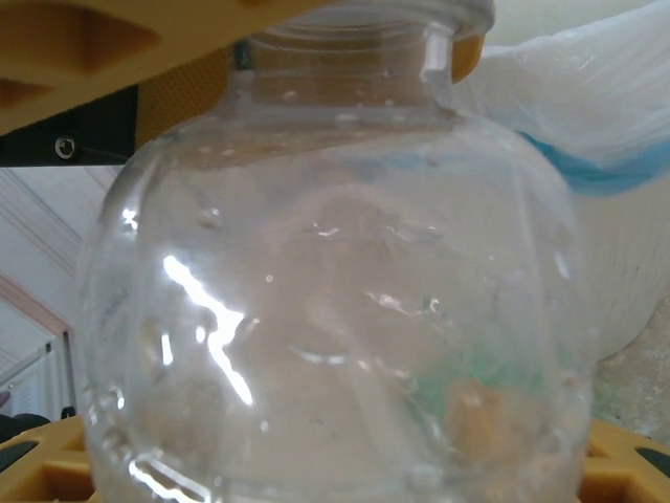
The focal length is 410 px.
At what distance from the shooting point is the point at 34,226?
0.566 metres

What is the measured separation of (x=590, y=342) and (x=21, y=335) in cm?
74.1

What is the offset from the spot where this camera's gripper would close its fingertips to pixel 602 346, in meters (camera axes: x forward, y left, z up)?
(0.230, -0.213, -0.043)

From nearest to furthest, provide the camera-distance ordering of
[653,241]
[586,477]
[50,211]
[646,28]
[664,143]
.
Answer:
[586,477] → [646,28] → [664,143] → [653,241] → [50,211]

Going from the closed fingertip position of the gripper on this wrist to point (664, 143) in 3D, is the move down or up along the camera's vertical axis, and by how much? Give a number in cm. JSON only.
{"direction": "up", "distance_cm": 8.0}

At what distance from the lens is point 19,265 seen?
1.897ft

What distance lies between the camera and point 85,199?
58.6 cm

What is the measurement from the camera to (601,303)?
275 millimetres

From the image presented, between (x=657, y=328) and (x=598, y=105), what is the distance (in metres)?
0.290

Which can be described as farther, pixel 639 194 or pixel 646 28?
pixel 639 194

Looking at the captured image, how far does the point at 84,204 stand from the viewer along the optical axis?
0.589 meters

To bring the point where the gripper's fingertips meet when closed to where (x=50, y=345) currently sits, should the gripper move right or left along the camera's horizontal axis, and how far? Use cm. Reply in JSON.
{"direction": "left", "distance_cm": 44.3}

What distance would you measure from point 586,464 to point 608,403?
13.52 inches

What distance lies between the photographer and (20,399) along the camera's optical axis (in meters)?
0.576

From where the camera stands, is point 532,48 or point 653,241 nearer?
point 532,48

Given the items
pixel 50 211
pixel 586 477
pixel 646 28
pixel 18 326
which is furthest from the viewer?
pixel 18 326

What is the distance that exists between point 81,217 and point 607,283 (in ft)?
2.093

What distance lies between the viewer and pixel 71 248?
1.986ft

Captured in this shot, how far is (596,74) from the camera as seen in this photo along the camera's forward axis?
15.6 centimetres

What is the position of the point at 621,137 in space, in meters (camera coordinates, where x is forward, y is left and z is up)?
(0.171, -0.121, 0.046)

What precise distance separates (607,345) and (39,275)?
705mm

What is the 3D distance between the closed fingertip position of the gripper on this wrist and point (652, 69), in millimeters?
172

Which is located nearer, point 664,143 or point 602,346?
point 664,143

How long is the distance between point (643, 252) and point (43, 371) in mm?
733

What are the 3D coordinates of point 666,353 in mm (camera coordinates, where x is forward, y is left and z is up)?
(340, -277, -87)

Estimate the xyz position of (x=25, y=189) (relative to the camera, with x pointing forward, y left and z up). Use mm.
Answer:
(542, 407, 79)

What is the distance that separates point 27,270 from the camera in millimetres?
587
